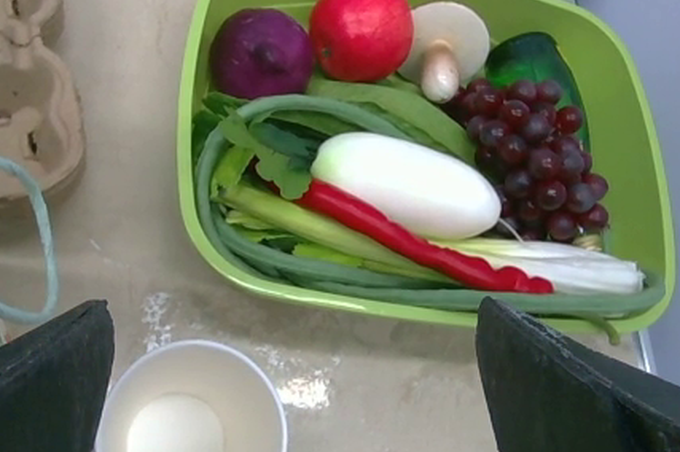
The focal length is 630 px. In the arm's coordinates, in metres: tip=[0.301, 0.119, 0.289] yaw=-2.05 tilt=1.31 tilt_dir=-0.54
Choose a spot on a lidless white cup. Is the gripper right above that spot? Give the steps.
Lidless white cup: at (193, 427)
Spot straight below the gripper: (196, 440)
Offset right in the image ≈ -0.003 m
Offset up in the image ≈ 0.008 m
Image right, in the arm's axes = (cos(yaw), sin(yaw)) = (cos(-2.05), sin(-2.05)) = (-0.461, -0.887)
Image up, in the arm's axes = (-sin(yaw), cos(yaw)) = (0.887, -0.461)
Move = offset right * image right + offset up * image up = -0.003 * (-0.461, -0.887) + 0.008 * (0.887, -0.461) = (0.008, -0.001) m
Target = tip + move = (0.301, 0.119) + (0.008, -0.001) = (0.309, 0.118) m
Distance to move = sqrt(0.008^2 + (-0.001)^2) = 0.008 m
Lined up (within 0.02 m)? 0.008 < 0.02, so yes
